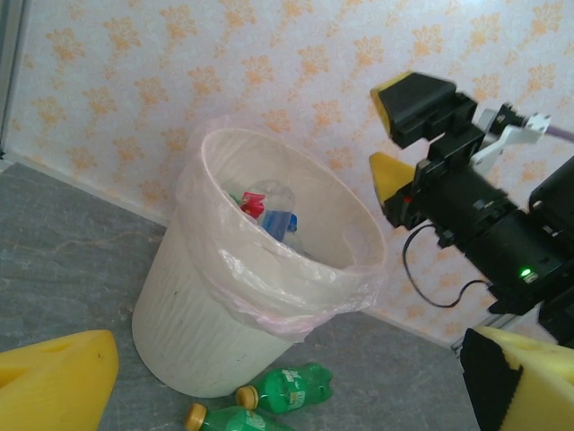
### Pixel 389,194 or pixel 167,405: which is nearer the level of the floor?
Pixel 167,405

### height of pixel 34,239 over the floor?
0.0 inches

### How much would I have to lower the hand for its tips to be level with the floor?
15.6 inches

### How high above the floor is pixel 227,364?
3.9 inches

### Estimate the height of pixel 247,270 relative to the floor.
10.1 inches

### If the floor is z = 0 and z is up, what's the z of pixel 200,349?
4.3 inches

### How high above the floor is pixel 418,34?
20.9 inches

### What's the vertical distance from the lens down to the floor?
18.3 inches

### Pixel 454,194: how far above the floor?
16.5 inches

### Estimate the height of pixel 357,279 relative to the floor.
11.8 inches

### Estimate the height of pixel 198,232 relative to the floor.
9.8 inches

